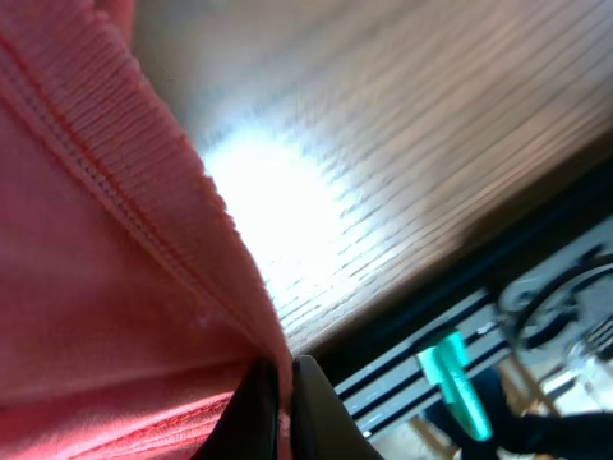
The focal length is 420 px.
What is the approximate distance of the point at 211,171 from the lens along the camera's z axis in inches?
5.35

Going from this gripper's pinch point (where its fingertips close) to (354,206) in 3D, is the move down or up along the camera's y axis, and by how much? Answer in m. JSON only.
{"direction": "up", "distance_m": 0.043}

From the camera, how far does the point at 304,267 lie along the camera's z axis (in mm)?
168

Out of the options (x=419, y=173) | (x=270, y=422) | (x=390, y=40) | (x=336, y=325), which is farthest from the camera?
(x=336, y=325)

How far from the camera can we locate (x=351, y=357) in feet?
0.624

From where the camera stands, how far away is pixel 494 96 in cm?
15.9

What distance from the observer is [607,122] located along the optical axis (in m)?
0.186

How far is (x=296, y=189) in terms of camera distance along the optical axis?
0.491 ft

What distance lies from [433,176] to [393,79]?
4.5cm

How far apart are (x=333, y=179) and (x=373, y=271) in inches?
1.99

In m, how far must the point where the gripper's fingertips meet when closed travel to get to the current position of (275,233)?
0.069

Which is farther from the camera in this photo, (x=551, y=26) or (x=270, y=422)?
(x=551, y=26)

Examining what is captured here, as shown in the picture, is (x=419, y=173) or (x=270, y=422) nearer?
(x=270, y=422)

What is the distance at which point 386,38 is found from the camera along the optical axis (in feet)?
0.440

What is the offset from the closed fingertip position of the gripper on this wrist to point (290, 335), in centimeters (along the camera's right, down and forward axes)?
(-0.1, 1.3, 8.9)

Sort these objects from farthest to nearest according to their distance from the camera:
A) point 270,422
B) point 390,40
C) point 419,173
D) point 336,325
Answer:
point 336,325, point 419,173, point 390,40, point 270,422

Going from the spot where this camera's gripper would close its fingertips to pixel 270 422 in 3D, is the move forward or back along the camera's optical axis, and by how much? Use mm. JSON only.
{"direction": "back", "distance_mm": 28}

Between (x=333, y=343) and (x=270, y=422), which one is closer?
(x=270, y=422)

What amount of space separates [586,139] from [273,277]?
0.149 meters

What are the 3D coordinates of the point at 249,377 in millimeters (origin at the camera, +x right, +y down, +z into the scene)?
(-11, 28, 79)

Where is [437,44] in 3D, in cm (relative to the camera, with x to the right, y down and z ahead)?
(4.4, -6.2, 14.1)

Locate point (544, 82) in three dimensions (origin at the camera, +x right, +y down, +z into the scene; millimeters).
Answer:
(92, -57, 164)

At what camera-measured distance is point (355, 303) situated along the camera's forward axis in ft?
0.617

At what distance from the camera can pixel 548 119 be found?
0.174 metres

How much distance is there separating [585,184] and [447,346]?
9.8 centimetres

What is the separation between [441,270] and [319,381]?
13.2cm

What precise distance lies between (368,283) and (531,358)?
0.300 ft
